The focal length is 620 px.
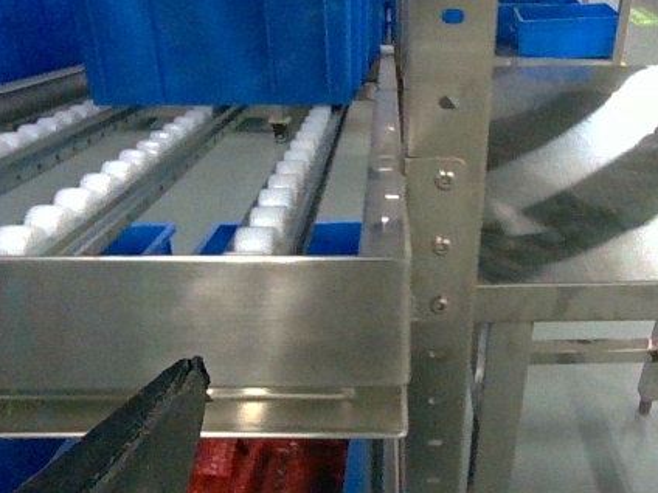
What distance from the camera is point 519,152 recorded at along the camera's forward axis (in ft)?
2.264

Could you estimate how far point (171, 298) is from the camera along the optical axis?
11.03 inches

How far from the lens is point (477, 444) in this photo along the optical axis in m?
0.585

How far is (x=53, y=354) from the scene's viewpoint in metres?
0.298

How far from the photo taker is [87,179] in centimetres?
47.0

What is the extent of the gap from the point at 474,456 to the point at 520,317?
0.197 meters

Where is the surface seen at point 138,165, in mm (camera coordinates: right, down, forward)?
(-156, -68, 534)

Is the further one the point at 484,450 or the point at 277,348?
the point at 484,450

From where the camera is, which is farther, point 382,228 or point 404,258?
point 382,228

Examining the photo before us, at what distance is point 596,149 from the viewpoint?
2.268ft

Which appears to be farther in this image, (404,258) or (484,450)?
(484,450)

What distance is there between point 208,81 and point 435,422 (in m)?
0.461

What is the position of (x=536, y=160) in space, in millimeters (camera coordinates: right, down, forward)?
(230, -96, 671)

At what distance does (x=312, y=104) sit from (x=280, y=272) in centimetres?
48.8

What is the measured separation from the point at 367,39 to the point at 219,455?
22.17 inches

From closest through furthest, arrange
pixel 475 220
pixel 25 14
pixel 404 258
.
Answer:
pixel 404 258 → pixel 475 220 → pixel 25 14

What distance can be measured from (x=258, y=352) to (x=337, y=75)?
19.10 inches

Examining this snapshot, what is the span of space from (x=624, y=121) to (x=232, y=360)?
674mm

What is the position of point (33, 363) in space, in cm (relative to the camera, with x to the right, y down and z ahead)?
(-13.4, 5.4, 30.2)

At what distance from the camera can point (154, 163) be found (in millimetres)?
557

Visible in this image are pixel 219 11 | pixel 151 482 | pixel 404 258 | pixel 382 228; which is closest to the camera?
pixel 151 482

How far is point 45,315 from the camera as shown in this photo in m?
0.291

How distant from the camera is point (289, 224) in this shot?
396 mm
